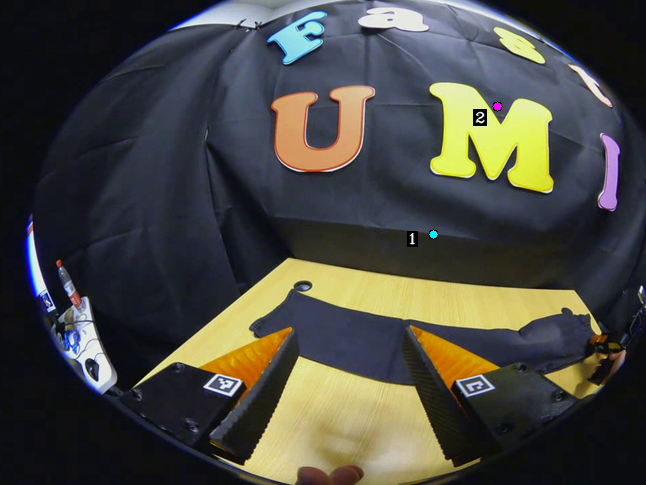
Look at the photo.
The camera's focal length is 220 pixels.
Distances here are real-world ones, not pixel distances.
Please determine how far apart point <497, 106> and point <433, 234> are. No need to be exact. 41 cm
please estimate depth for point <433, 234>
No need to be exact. 46 cm
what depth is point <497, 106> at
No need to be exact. 27 cm
